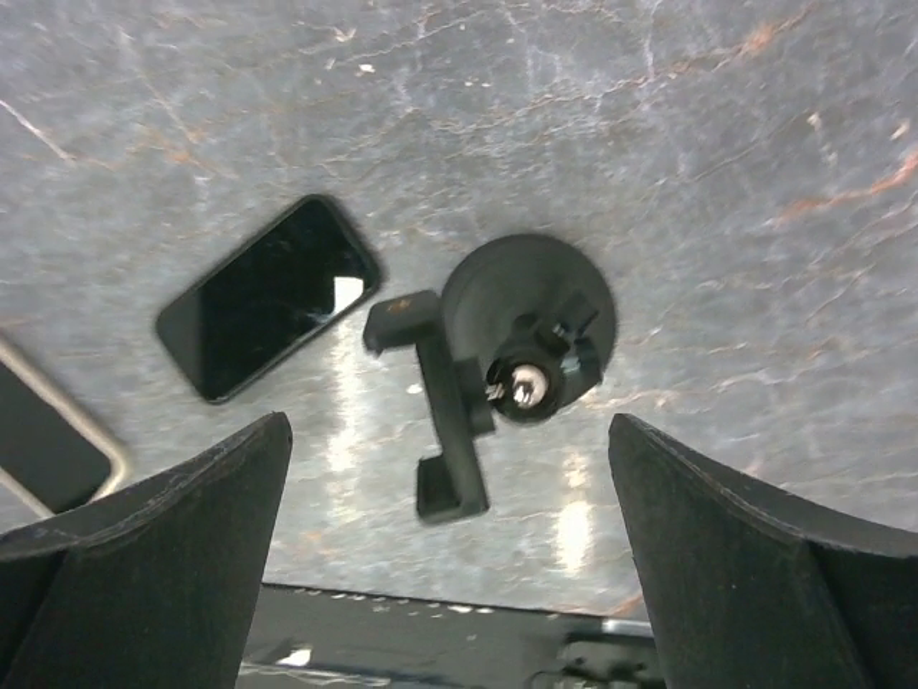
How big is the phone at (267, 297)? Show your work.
Physical size ≈ 15.0 cm
Endpoints: (177, 363), (356, 233)
Size in pixels = √((356 - 177)² + (363 - 233)²) = 221 px
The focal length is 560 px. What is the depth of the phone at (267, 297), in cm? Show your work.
Depth = focal length · physical size / size in pixels = 560 · 15.0 / 221 = 38.0 cm
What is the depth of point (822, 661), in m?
0.07
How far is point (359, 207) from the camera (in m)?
0.36
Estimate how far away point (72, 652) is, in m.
0.07
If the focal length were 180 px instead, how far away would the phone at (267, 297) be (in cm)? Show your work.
Depth = focal length · physical size / size in pixels = 180 · 15.0 / 221 = 12.2 cm
